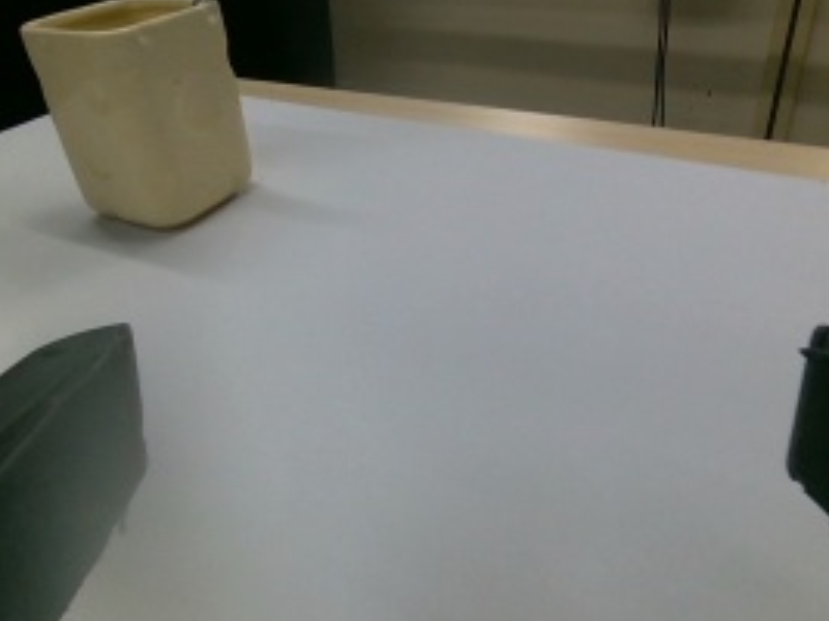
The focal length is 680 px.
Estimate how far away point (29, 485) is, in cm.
6.5
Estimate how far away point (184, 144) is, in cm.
35.6
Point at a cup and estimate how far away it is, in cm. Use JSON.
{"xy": [147, 110], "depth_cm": 33.5}
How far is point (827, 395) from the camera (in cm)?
8.3
